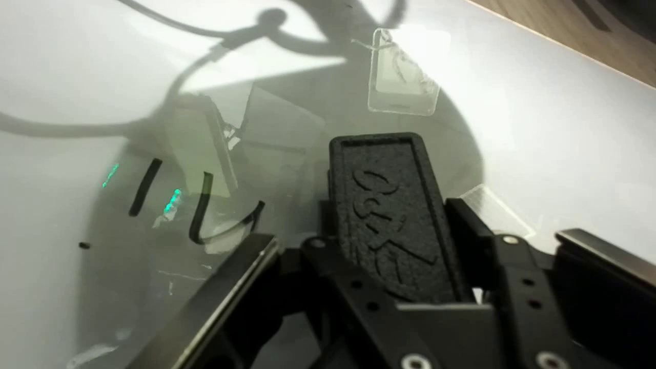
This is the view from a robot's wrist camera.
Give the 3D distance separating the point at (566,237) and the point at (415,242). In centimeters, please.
They're about 5.0 cm apart.
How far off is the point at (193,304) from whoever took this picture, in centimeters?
Close to 9.3 cm.
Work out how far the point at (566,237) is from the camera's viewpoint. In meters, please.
Looks like 0.122 m.
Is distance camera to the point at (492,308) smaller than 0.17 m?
Yes.
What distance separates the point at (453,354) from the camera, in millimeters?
Looks like 81 mm.
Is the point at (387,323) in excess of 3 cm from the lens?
Yes.
